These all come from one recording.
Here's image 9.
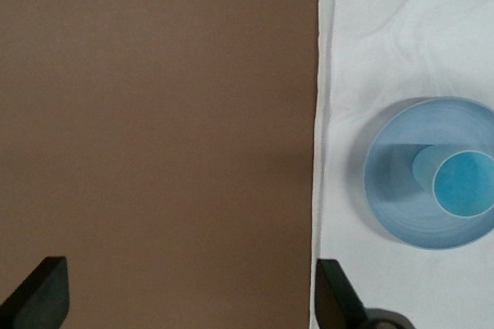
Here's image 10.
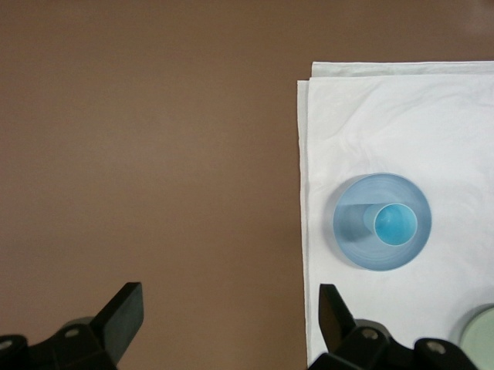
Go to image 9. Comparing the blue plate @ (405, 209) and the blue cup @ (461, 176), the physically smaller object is the blue cup.
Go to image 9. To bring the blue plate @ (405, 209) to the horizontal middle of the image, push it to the left.
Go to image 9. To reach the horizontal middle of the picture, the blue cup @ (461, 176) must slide left.
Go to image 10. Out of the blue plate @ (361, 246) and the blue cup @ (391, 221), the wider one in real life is the blue plate.
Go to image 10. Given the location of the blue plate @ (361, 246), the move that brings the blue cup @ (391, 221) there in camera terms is 0.044 m left, 0.054 m down and 0.040 m forward.
